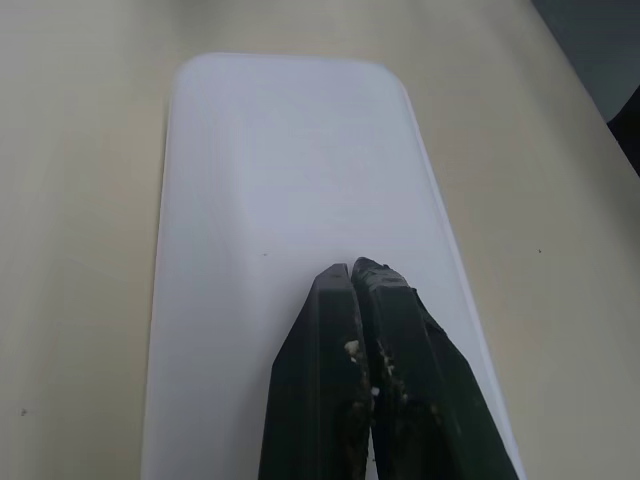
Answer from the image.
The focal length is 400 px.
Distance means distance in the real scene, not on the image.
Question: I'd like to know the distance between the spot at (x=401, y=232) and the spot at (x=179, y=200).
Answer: around 2.4 in

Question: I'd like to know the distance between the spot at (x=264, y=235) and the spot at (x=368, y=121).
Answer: around 2.2 in

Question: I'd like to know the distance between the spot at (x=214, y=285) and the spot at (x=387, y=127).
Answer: around 3.1 in

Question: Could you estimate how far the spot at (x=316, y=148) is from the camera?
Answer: around 4.5 in

